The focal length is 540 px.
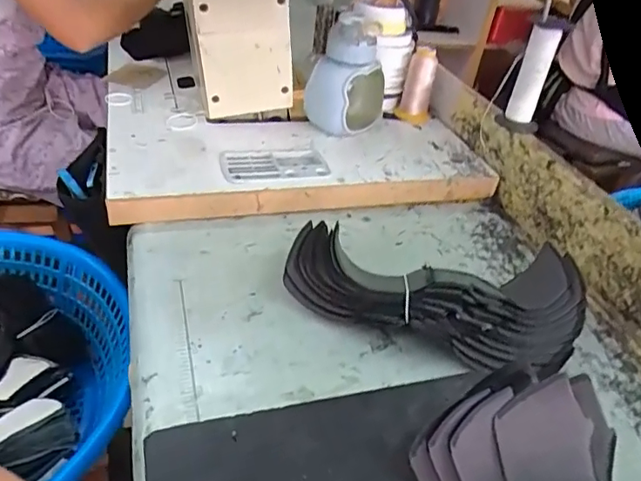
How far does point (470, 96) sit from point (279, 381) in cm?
62.3

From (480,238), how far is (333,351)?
1.051ft

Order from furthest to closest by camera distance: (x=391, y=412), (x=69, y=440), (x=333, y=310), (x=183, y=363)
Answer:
(x=69, y=440)
(x=333, y=310)
(x=183, y=363)
(x=391, y=412)

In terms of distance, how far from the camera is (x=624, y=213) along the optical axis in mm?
604

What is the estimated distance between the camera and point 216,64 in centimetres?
79.3

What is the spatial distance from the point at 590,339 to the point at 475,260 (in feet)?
0.54

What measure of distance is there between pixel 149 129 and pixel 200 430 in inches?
21.28

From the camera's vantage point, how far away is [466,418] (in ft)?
1.28

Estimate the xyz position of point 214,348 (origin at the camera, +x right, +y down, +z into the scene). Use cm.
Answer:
(-10.2, 10.4, 52.2)

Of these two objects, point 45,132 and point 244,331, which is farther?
point 45,132

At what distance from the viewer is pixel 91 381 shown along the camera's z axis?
0.82 meters

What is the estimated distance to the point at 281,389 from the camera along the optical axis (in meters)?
0.49

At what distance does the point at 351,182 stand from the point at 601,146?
1351 mm

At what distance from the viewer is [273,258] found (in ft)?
2.06

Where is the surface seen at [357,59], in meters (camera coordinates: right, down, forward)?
(0.056, -0.276, 0.822)

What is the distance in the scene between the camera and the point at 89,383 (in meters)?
0.81

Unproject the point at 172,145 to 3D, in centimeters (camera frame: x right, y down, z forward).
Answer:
(-22.3, -14.4, 81.2)

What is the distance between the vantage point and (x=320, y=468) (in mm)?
401

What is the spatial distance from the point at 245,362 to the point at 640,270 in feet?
1.44

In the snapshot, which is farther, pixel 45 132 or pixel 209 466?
pixel 45 132

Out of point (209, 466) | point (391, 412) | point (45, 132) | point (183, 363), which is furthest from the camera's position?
point (45, 132)

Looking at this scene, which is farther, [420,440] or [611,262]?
[611,262]

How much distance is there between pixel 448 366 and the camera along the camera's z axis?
0.53 metres
